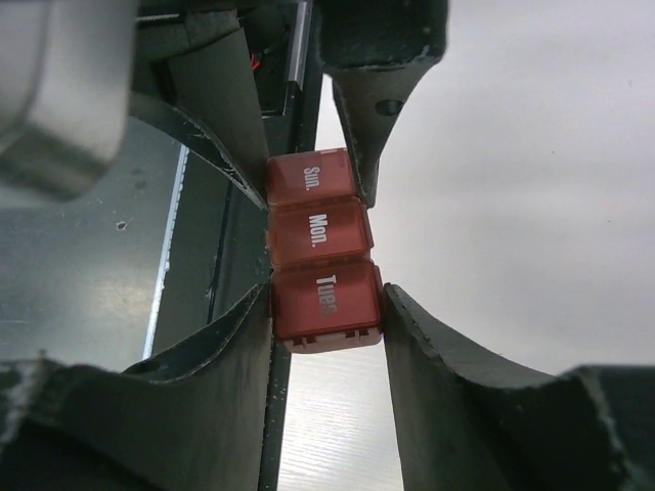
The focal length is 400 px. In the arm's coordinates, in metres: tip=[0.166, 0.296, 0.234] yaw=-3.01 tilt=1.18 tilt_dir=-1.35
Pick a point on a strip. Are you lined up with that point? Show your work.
Strip: pixel (319, 251)
Going straight down, the gripper lands at: (328, 293)
Gap right in the picture ~ -0.003 m
Gap up in the picture ~ 0.017 m
Picture right, in the arm's axes = (cos(yaw), sin(yaw)) = (cos(-3.01), sin(-3.01)) = (-0.991, -0.131)
Picture up, in the arm's axes = (-sin(yaw), cos(yaw)) = (0.131, -0.991)
Move = gap right * picture right + gap up * picture up = -0.003 * (-0.991, -0.131) + 0.017 * (0.131, -0.991) = (0.005, -0.016) m
Goal = tip + move = (0.166, 0.296) + (0.005, -0.016) = (0.171, 0.280) m
Distance to move = sqrt(0.005**2 + (-0.016)**2) = 0.017 m
Lined up (within 0.02 m)? 0.017 < 0.02, so yes
